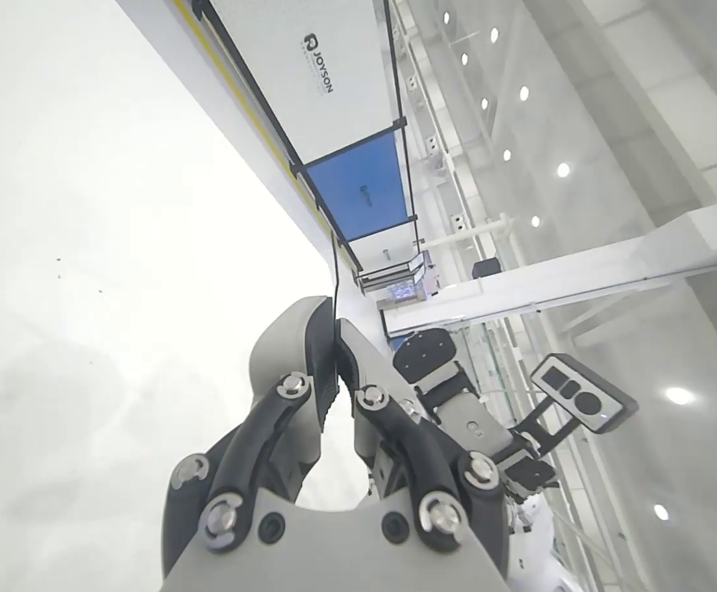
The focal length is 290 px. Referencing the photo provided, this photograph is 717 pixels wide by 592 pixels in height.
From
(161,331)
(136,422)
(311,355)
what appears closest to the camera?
(311,355)

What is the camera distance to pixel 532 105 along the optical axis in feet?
12.71

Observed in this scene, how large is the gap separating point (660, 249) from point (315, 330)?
3.49m

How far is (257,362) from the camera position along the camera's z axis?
97 mm

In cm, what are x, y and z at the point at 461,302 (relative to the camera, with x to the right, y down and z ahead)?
(109.4, 8.1, 327.0)

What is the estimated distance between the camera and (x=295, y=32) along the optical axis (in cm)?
135.3

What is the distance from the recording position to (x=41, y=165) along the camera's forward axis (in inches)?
6.31

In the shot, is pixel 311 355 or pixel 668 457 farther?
pixel 668 457

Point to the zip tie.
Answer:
[337,274]

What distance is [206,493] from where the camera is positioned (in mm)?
63

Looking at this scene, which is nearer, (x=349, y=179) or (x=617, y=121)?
(x=349, y=179)

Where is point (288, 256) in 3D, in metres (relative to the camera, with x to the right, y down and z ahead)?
(-0.136, -0.073, 0.532)

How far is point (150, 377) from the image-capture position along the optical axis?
0.20m

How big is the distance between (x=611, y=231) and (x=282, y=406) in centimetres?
407.7

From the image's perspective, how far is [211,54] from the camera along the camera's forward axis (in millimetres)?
1411

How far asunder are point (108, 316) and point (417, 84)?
17.727 feet

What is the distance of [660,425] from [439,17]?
5921 mm

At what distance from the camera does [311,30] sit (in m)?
1.36
